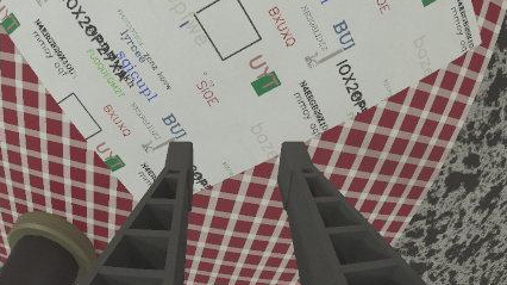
side shift to align with the spot at 216,64: 0.3 in to the left
the spot at 216,64 distance from lens: 8.8 in
